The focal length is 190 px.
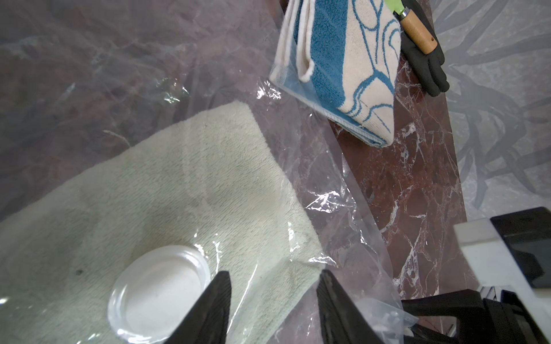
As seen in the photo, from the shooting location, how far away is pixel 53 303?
0.384ft

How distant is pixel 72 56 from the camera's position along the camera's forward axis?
5.08 inches

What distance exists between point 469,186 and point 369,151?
0.432 m

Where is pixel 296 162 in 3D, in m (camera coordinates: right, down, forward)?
(0.025, -0.009, 0.214)

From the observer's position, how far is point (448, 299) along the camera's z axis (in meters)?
0.179

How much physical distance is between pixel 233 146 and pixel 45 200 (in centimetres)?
12.6

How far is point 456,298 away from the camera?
178mm

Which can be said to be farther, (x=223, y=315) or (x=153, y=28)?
(x=153, y=28)

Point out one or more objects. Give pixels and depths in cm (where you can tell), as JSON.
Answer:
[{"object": "round valve cap", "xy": [161, 288]}, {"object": "pale green towel", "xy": [179, 185], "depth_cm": 15.5}]

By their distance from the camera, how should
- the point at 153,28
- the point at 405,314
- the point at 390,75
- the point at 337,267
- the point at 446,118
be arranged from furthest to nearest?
1. the point at 446,118
2. the point at 390,75
3. the point at 337,267
4. the point at 405,314
5. the point at 153,28

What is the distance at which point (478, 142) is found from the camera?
18.47 inches

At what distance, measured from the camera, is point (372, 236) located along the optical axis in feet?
0.898

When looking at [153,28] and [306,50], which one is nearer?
[153,28]

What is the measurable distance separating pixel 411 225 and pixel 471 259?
0.198 metres

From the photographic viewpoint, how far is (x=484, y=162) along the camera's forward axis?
0.468 metres

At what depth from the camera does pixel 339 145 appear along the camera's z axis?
0.251 metres

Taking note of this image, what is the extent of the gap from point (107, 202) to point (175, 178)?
4.4 centimetres

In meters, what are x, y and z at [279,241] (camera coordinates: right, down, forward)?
(0.005, 0.065, 0.187)
